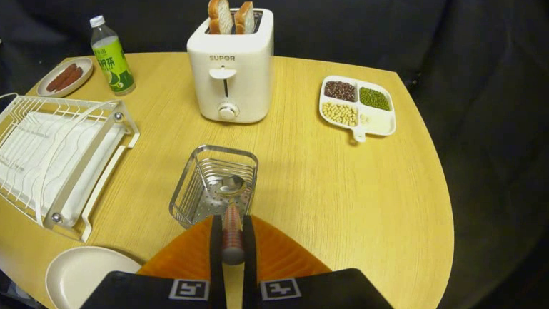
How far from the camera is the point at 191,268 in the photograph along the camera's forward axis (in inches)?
3.34

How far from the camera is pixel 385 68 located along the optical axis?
70.3 cm

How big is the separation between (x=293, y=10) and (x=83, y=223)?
2.348ft

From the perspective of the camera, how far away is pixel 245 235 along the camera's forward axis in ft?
0.403

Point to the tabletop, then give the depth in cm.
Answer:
(330, 195), 30.6 cm

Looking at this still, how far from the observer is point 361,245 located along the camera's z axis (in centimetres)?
26.2

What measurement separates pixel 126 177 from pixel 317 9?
2.119 ft

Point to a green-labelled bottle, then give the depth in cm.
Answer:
(111, 56), 33.7 cm

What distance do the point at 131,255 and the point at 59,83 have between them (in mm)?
591

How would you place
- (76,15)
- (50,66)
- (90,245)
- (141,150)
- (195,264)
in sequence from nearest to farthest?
(195,264) → (90,245) → (141,150) → (76,15) → (50,66)

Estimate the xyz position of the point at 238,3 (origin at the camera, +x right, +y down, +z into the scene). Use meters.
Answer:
(-0.080, -0.456, 0.494)

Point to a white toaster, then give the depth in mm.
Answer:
(232, 73), 286 mm

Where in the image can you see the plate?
(83,277)

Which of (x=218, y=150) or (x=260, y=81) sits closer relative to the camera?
(x=218, y=150)

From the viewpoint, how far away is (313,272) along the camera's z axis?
0.088m

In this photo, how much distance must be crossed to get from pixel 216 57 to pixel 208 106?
0.104 meters

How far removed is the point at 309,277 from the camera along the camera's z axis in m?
0.077

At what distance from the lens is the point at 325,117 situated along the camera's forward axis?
14.80 inches

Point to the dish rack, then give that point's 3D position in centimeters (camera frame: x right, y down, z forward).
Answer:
(51, 163), at (-39.8, 3.7, 28.0)

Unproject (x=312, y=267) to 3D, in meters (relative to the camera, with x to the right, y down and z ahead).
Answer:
(0.019, 0.057, 0.091)

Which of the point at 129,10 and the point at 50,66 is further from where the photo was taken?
the point at 50,66

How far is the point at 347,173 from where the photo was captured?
0.329 metres

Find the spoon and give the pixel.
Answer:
(232, 216)
